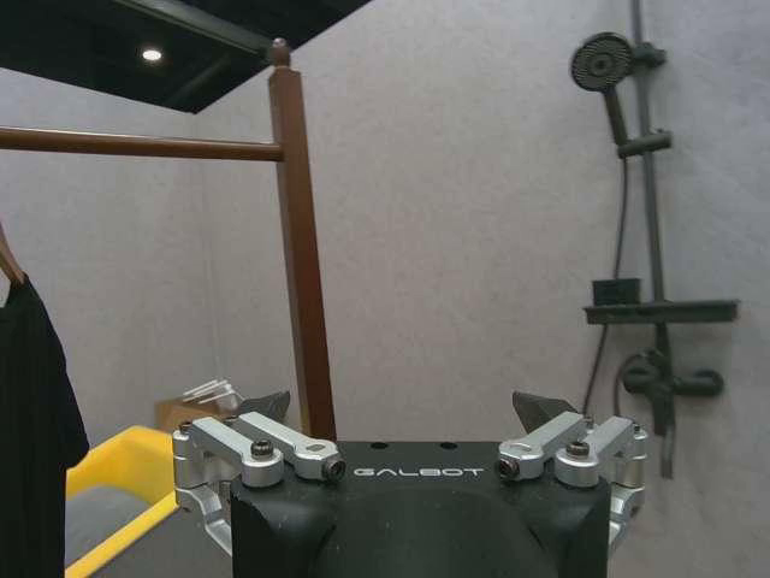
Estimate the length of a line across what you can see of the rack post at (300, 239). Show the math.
Actual span ≈ 4.1 cm
Endpoints: (284, 241), (315, 238)
Apparent span = √((315 - 284)² + (241 - 238)²) = 31 px
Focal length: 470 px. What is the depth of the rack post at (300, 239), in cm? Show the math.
Depth = focal length × actual span / apparent span = 470 × 4.1 / 31 = 62.2 cm
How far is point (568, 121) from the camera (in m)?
1.178
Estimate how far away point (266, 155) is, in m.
0.618
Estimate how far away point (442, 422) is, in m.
1.486
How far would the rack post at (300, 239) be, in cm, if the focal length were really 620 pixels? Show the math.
Depth = focal length × actual span / apparent span = 620 × 4.1 / 31 = 82.0 cm
